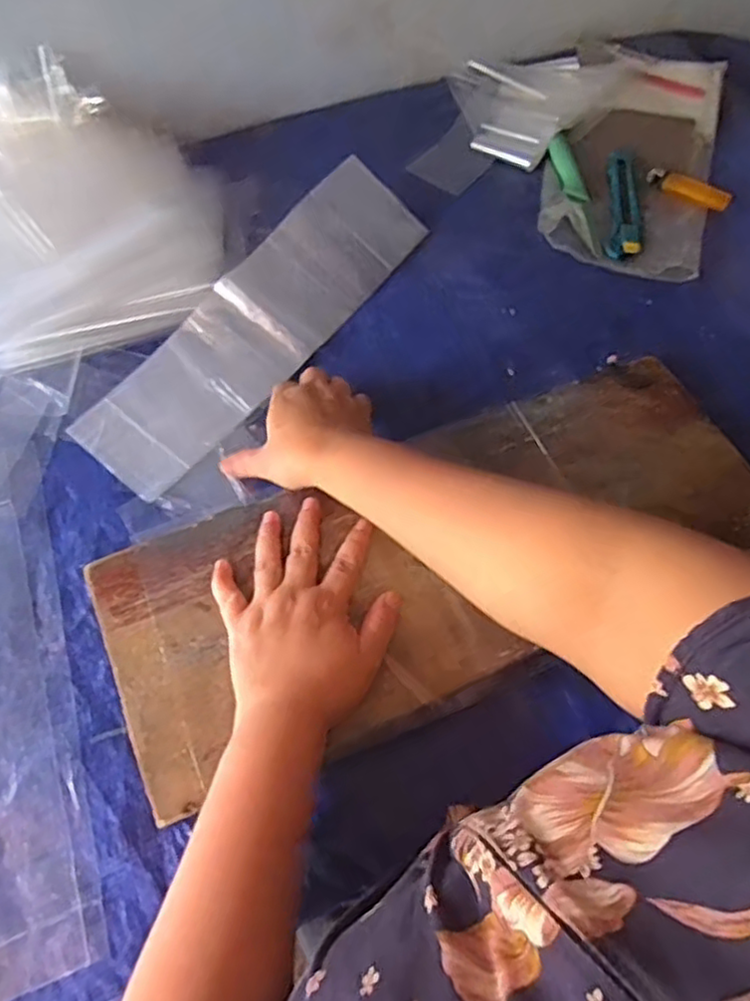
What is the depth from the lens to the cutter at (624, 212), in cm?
64.3
